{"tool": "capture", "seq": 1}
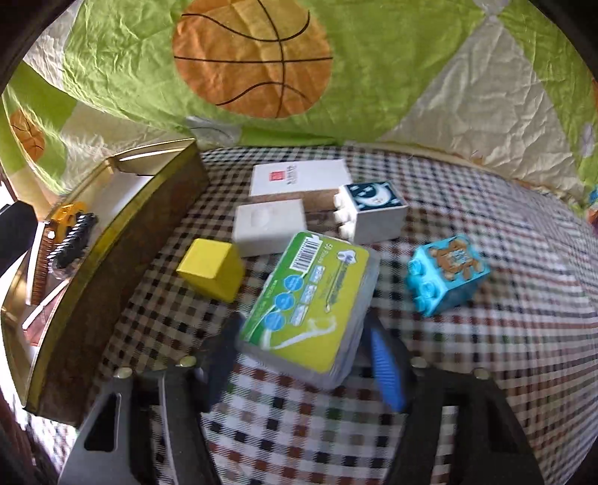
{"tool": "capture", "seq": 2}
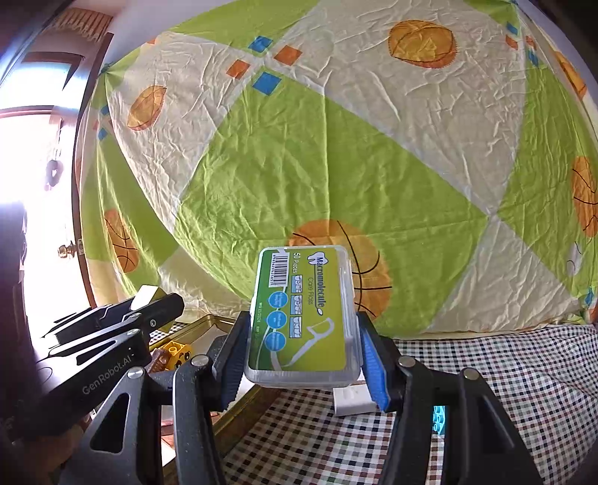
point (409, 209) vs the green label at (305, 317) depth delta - 17.2 centimeters
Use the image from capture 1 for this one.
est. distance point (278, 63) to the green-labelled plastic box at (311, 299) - 19.8 centimeters
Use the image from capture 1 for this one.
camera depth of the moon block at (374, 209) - 13.4 centimeters
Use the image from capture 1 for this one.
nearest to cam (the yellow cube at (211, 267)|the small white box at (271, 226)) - the yellow cube
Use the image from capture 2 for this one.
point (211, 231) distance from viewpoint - 35.6 centimeters
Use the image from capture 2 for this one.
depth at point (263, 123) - 29.7 centimeters
